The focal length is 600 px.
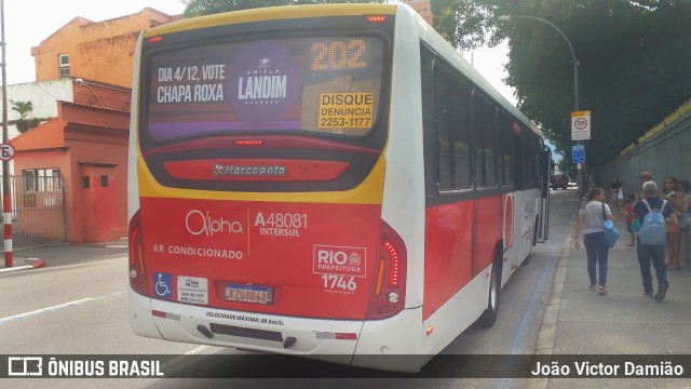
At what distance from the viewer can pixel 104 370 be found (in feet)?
19.2

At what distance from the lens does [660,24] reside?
25359mm

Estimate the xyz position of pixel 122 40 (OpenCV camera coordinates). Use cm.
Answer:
(-1320, -911, 3534)

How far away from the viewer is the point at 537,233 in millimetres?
14148

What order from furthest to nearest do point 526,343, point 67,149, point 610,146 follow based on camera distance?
point 610,146, point 67,149, point 526,343

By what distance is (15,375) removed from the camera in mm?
5598

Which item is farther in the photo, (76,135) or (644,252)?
(76,135)

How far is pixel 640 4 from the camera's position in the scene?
25922 millimetres

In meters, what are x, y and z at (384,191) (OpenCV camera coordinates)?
(0.27, -0.02, 4.16)

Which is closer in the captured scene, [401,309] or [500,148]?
[401,309]

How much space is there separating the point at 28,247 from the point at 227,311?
17399 millimetres

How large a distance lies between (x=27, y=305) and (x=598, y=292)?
888 cm

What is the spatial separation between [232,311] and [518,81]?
3124 centimetres

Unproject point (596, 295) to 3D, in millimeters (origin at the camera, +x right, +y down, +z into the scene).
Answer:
(3795, 1526, 9023)

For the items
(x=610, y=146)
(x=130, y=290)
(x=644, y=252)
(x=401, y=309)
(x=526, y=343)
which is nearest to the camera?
(x=401, y=309)

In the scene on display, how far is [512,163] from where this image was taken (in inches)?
353

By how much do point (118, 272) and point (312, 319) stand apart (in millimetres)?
10238

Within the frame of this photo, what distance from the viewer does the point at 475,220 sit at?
6.19 meters

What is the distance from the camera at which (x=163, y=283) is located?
4.86 meters

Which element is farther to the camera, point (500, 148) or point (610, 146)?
point (610, 146)

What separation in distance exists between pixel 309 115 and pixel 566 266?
30.4 ft

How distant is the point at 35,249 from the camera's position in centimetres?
1919

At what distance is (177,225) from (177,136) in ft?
2.39
